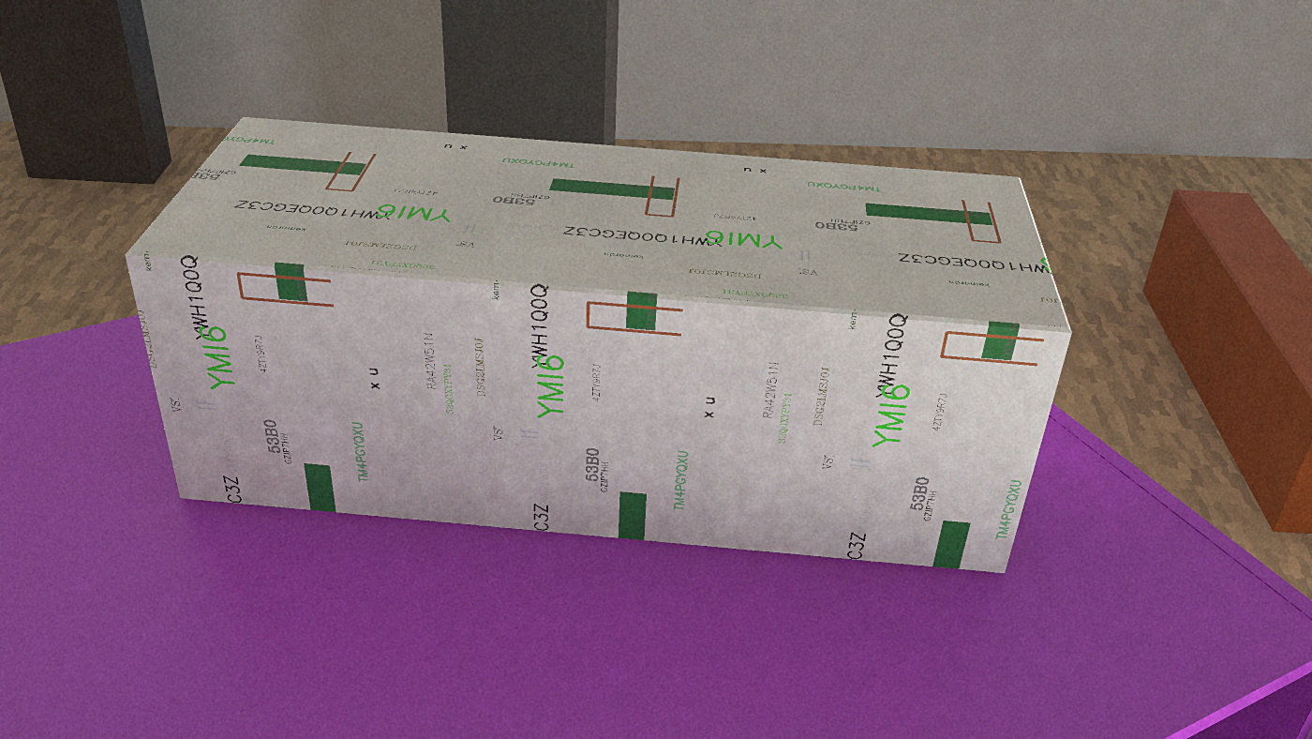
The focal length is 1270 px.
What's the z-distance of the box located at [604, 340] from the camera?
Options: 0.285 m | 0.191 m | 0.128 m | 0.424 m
0.285 m

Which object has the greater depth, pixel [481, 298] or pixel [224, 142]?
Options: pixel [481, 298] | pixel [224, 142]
pixel [224, 142]

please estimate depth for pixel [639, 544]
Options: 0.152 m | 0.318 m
0.318 m

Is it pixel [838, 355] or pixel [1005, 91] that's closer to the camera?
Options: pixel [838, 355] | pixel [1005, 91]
pixel [838, 355]

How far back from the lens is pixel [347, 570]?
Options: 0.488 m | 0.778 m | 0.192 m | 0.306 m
0.306 m

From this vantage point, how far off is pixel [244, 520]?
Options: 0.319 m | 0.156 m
0.319 m

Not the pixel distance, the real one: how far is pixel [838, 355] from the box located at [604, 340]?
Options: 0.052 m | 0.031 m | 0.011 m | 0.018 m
0.052 m

